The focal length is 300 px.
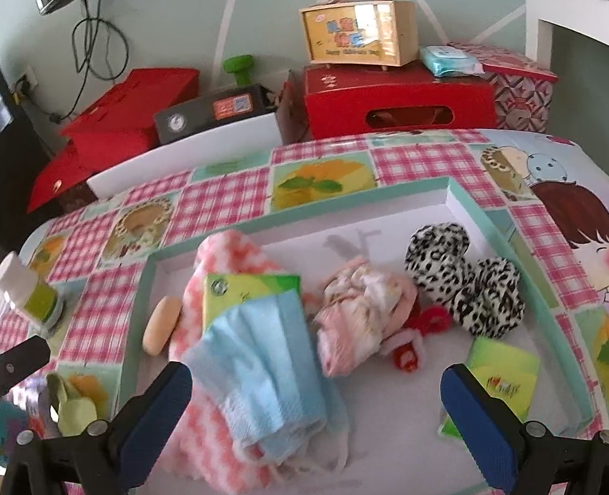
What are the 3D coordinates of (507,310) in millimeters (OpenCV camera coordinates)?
(126, 36, 152)

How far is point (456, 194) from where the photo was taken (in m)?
0.242

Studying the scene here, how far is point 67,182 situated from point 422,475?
2.552 ft

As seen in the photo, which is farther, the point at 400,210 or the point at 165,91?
the point at 165,91

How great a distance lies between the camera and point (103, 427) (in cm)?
5.8

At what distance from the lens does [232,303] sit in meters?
0.181

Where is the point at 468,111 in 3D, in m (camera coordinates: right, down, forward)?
(0.275, -0.240, 0.421)

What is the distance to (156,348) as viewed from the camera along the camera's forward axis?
0.625 feet

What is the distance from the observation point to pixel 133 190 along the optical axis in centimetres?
42.8

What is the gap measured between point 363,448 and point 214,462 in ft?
0.281

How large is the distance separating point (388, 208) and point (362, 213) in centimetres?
2.4

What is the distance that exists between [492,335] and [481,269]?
46mm

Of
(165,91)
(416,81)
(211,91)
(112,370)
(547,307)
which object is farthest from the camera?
(211,91)

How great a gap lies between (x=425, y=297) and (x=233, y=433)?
0.142 metres

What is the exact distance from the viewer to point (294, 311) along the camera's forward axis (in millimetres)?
161

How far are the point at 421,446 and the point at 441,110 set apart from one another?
48.3cm

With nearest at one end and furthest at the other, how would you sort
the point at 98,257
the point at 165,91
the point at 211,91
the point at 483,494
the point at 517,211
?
the point at 483,494 < the point at 517,211 < the point at 98,257 < the point at 165,91 < the point at 211,91

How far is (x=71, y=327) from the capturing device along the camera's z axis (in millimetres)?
267

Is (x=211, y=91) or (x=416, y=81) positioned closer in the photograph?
(x=416, y=81)

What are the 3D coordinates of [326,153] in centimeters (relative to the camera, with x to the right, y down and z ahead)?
(2.7, -11.8, 36.1)

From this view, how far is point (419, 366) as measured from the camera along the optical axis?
15.4cm

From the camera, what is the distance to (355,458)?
0.454ft

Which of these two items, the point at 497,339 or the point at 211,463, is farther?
the point at 497,339
